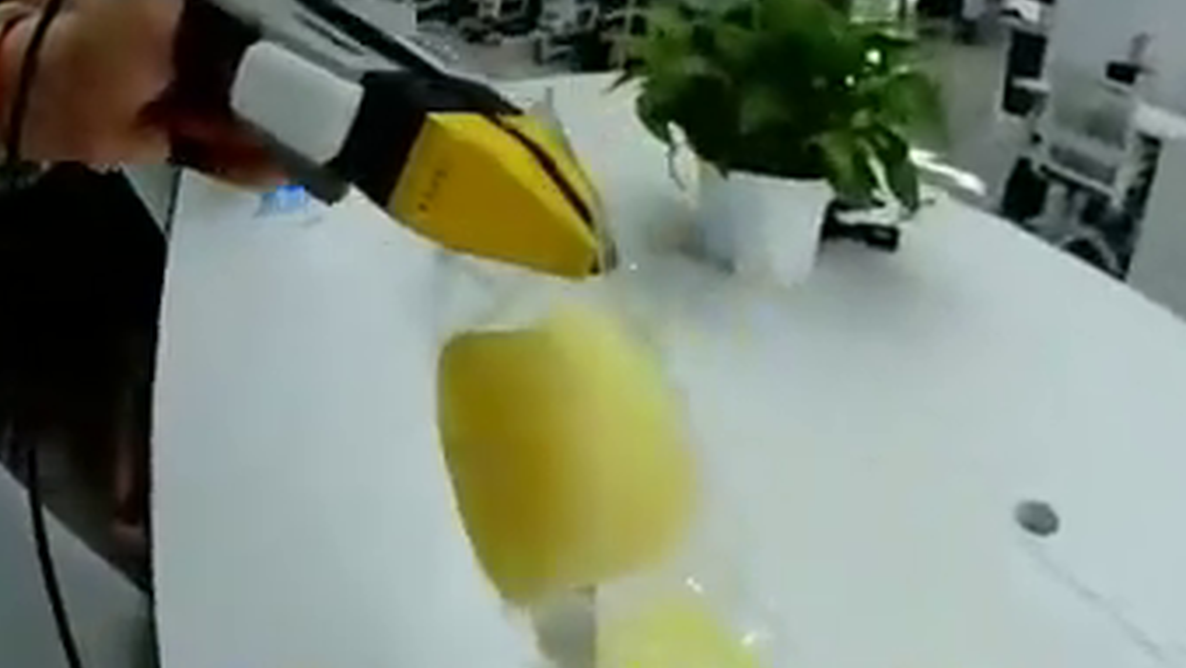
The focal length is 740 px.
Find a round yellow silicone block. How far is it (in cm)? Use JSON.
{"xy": [568, 452], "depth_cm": 17.3}
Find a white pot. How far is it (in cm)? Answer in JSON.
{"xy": [764, 222], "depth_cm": 77.4}
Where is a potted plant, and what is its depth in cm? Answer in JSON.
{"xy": [802, 103], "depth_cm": 68.1}
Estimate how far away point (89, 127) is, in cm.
18.7
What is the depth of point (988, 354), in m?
0.709
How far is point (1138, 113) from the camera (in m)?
2.452
